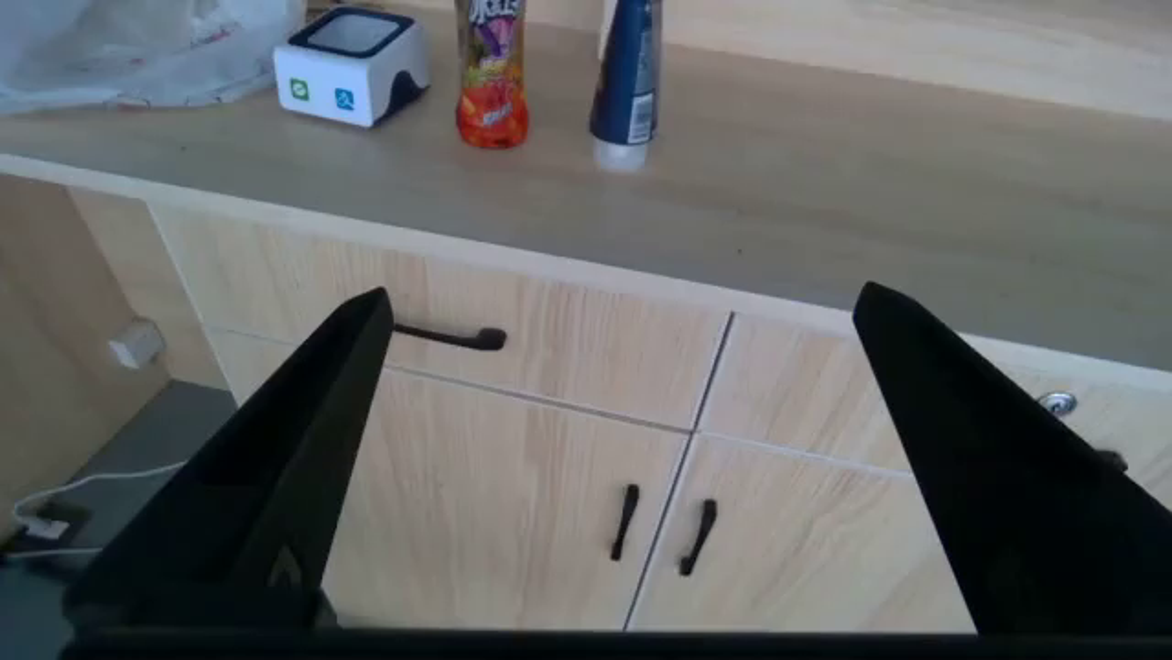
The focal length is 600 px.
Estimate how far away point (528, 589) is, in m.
0.850
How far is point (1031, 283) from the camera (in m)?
0.456
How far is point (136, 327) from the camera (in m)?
1.331
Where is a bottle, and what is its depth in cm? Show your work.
Location: (495, 83)
Edges: (462, 74), (522, 74)
Size in pixels = 522 − 462 = 60 px
True size ≈ 4.9 cm
Distance = focal length × true size ÷ size in pixels = 600 × 4.9 ÷ 60 = 49.0 cm
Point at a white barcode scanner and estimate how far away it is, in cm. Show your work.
Location: (352, 63)
Edges: (275, 66), (425, 66)
Size in pixels = 425 − 275 = 150 px
True size ≈ 13.1 cm
Distance = focal length × true size ÷ size in pixels = 600 × 13.1 ÷ 150 = 52.4 cm
